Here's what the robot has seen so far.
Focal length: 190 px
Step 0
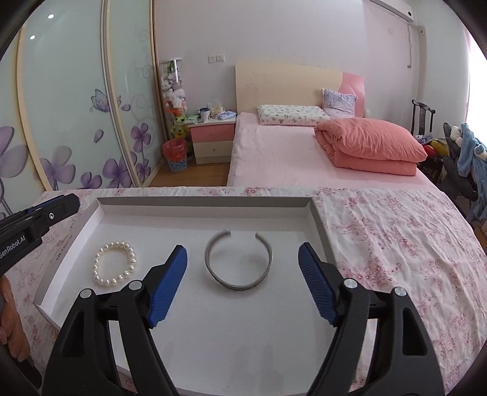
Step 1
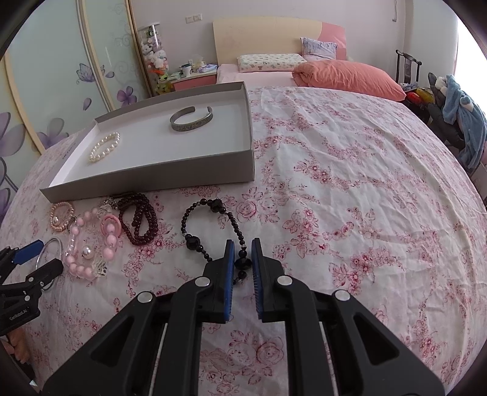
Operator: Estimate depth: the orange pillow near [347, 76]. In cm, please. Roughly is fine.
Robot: The orange pillow near [347, 76] is at a depth of 78 cm.
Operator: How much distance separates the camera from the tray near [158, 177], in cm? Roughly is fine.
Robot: Looking through the camera, the tray near [158, 177] is about 16 cm away.
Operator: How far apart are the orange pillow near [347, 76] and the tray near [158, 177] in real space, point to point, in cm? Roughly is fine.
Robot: The real-world distance between the orange pillow near [347, 76] and the tray near [158, 177] is approximately 114 cm.
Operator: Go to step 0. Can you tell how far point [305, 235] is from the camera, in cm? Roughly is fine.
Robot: Looking through the camera, point [305, 235] is about 21 cm away.
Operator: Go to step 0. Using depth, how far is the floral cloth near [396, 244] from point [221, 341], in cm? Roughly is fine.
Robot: Point [221, 341] lies at a distance from the floral cloth near [396, 244] of about 24 cm.
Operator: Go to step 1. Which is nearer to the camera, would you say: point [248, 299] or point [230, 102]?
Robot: In the comparison between point [248, 299] and point [230, 102], the closer to the camera is point [248, 299].
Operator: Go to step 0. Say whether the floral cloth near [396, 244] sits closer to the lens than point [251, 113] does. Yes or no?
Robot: Yes
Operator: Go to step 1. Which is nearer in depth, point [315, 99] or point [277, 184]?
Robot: Point [315, 99] and point [277, 184] differ in depth, and the closer of them is point [277, 184].
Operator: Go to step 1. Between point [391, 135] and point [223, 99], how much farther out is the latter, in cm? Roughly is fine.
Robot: Point [223, 99] sits deeper in the scene than point [391, 135], by 8 cm.
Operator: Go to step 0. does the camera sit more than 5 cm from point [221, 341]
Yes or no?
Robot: Yes
